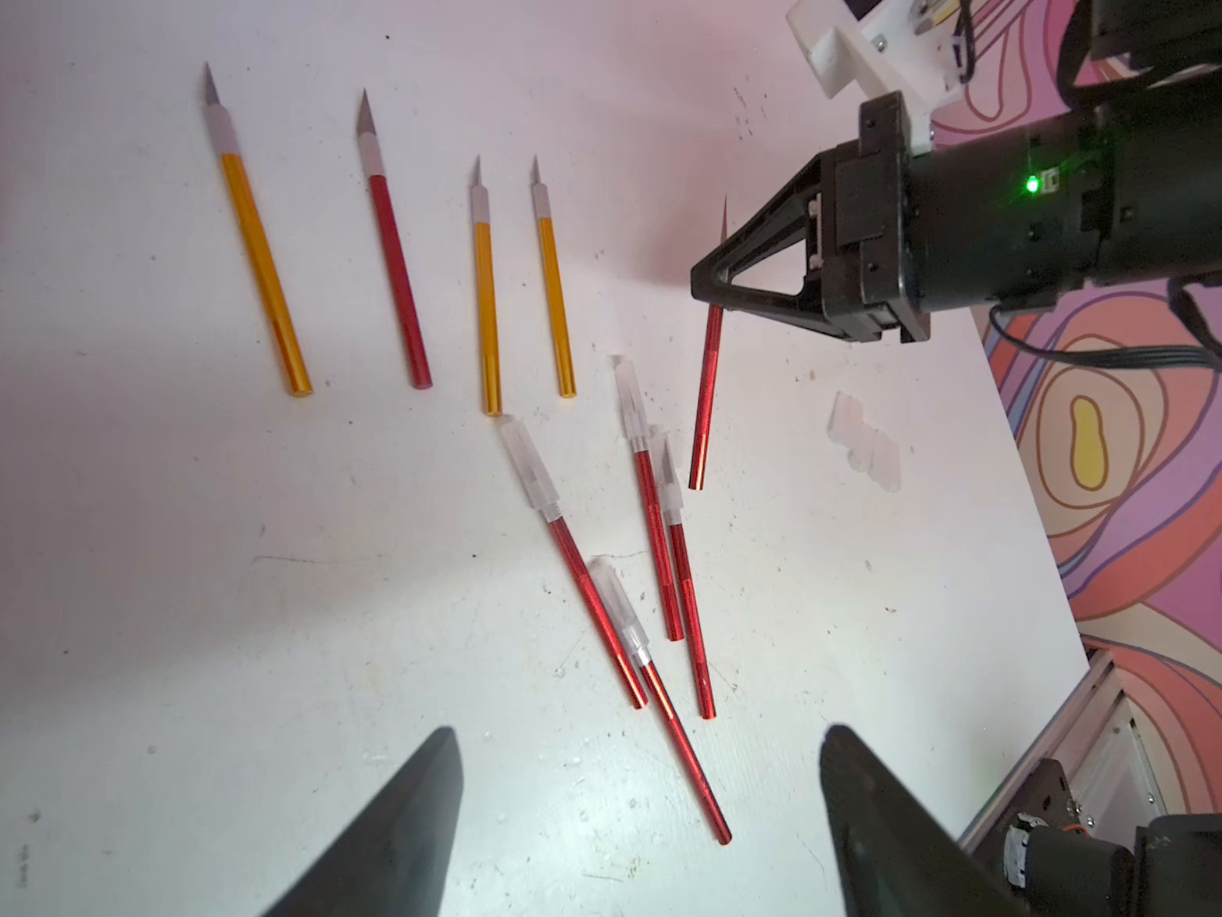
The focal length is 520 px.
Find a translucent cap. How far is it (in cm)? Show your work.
Location: (515, 435)
Endpoints: (507, 416), (553, 520)
Size in pixels = √((553 - 507)² + (520 - 416)²) = 114 px
Real size ≈ 5.0 cm
Depth = focal length · real size / size in pixels = 520 · 5.0 / 114 = 22.8 cm
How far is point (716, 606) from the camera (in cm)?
29.2
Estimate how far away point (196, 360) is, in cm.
18.8
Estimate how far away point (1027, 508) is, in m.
0.54
